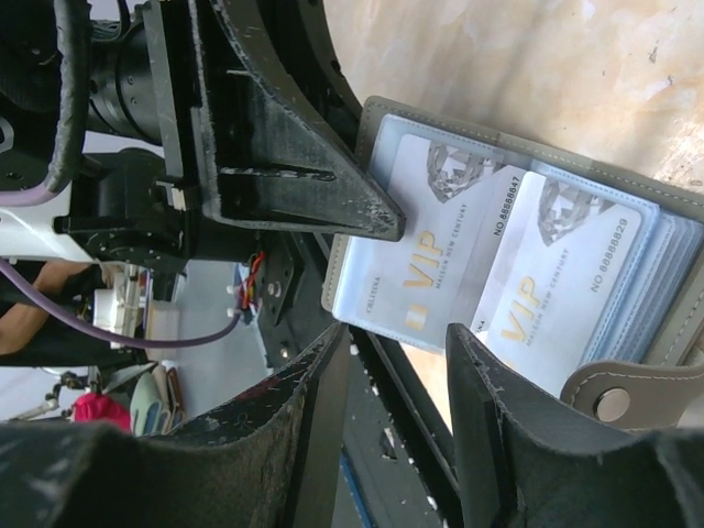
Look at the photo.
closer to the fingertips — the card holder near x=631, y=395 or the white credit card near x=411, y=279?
The white credit card.
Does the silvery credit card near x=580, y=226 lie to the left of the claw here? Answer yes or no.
No.
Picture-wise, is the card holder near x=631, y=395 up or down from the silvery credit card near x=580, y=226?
Down.
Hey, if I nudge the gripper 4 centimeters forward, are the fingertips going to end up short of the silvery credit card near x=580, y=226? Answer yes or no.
No.
